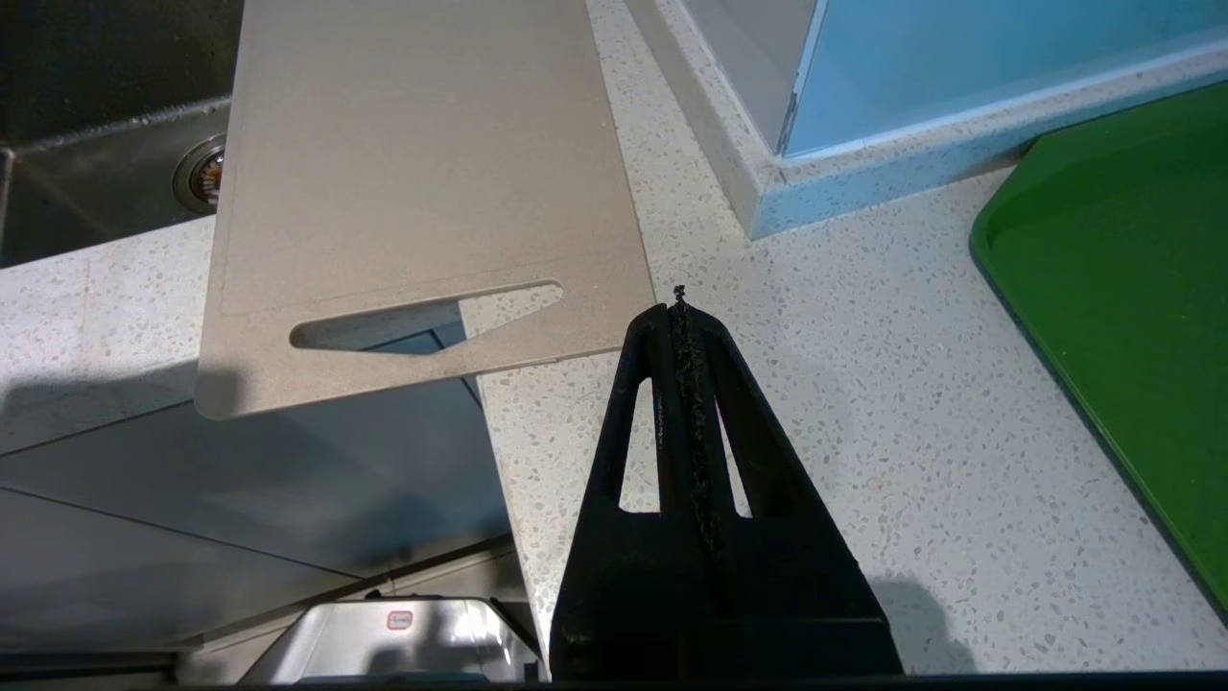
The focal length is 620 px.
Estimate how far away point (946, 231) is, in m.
0.347
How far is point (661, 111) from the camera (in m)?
0.388
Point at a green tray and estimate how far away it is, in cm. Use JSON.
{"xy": [1101, 224], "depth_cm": 34.7}
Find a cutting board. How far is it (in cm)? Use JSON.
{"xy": [424, 180], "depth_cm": 37.5}
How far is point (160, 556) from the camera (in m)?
0.608
